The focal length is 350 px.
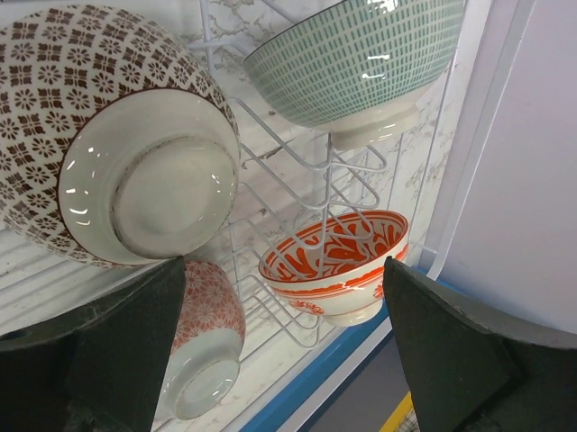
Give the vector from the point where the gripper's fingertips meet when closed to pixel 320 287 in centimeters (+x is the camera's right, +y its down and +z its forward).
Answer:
(2.2, 2.3, 6.7)

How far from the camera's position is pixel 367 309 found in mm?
248

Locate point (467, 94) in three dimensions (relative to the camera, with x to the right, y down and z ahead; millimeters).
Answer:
(269, -183, 522)

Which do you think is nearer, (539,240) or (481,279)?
(539,240)

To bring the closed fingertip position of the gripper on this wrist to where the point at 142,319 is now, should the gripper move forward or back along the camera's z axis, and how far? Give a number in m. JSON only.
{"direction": "back", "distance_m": 0.043}

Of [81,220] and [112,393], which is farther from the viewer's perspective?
[81,220]

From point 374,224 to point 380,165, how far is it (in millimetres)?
157

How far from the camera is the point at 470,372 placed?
78mm

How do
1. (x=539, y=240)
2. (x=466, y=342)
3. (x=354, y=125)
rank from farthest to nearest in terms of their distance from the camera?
(x=539, y=240)
(x=354, y=125)
(x=466, y=342)

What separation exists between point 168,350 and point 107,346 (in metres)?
0.045

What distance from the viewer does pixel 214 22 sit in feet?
0.664

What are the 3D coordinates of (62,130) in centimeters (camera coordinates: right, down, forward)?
(-7.0, -2.7, 10.9)

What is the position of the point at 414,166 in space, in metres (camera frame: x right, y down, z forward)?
(0.180, -0.072, 0.499)

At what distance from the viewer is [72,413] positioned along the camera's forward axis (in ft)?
0.237

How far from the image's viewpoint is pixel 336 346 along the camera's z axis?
1.863 feet

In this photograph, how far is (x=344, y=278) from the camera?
0.212m

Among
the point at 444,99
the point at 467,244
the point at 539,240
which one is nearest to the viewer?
the point at 444,99

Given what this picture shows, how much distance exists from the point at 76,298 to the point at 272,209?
164 millimetres

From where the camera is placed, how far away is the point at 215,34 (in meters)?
0.206

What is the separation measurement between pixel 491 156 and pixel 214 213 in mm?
526

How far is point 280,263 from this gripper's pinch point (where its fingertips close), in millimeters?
144

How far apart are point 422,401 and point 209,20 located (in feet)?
0.692

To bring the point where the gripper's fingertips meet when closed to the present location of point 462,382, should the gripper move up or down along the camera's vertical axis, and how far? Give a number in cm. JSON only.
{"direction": "down", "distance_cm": 1.8}

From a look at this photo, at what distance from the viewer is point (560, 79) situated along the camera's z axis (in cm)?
43.8

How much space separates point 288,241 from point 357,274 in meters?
0.105

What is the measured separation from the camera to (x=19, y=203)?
120 mm

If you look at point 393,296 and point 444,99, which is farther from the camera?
point 444,99
